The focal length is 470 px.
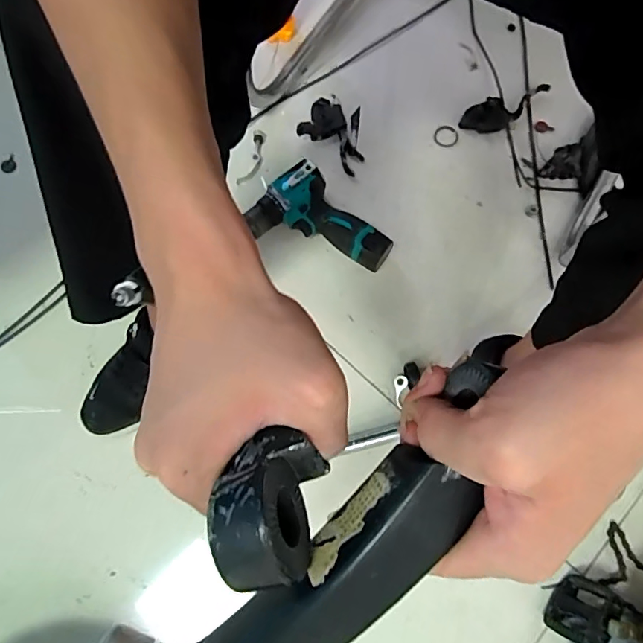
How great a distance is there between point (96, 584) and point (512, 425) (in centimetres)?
63.9

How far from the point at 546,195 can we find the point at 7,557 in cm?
92.5

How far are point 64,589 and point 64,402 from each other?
0.235m

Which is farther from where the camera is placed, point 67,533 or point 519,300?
point 519,300

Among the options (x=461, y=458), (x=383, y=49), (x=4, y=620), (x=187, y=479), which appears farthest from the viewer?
(x=383, y=49)

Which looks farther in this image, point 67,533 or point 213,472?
point 67,533

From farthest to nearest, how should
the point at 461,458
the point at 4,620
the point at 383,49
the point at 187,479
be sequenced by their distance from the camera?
the point at 383,49, the point at 4,620, the point at 187,479, the point at 461,458

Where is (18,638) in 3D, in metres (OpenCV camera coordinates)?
(-0.362, 0.380, 0.562)

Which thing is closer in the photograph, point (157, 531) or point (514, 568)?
point (514, 568)

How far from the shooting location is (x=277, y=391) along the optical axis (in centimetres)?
16.7

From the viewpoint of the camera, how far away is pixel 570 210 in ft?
2.469

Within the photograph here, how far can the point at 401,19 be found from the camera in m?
0.891

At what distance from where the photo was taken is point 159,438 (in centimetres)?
17.6

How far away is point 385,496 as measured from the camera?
16.5 centimetres

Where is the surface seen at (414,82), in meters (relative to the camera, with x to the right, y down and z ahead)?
(0.163, -0.418, 0.833)

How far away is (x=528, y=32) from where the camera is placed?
0.835m

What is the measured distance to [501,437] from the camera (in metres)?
0.135

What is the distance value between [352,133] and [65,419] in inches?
24.39

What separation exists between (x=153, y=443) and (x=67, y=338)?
58.4 centimetres

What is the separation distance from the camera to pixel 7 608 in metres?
0.573

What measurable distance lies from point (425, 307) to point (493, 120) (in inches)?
13.29

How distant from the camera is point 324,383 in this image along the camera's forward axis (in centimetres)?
16.6

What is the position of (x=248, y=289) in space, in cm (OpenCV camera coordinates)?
(-2.8, -1.2, 18.3)
